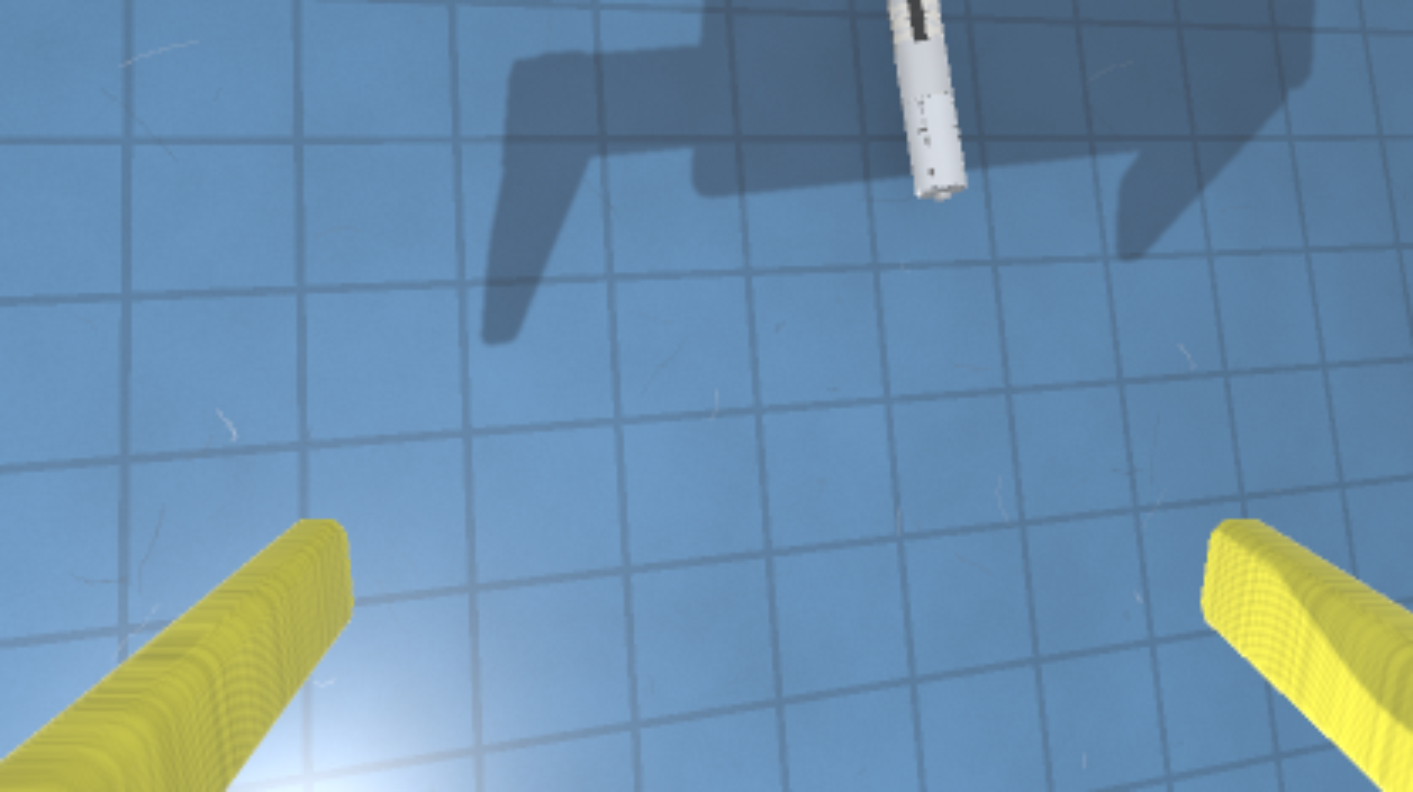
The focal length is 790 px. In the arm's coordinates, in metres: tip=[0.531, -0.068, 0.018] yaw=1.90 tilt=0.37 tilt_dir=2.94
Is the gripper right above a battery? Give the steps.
Battery: at (925, 92)
Going straight down, the gripper lands at: (694, 504)
Gap right in the picture ≈ 0.046 m
Gap up in the picture ≈ 0.083 m
Picture right, in the arm's axes = (cos(yaw), sin(yaw)) = (cos(1.90), sin(1.90)) = (-0.323, 0.946)
Picture up, in the arm's axes = (-sin(yaw), cos(yaw)) = (-0.946, -0.323)
Move = gap right · picture right + gap up · picture up = 0.046 · (-0.323, 0.946) + 0.083 · (-0.946, -0.323) = (-0.093, 0.017) m
Target = tip + move = (0.531, -0.068) + (-0.093, 0.017) = (0.438, -0.051) m
Length of the move = √((-0.093)² + 0.017²) = 0.095 m
Lined up (within 0.02 m)? 0.095 ≥ 0.02, so no
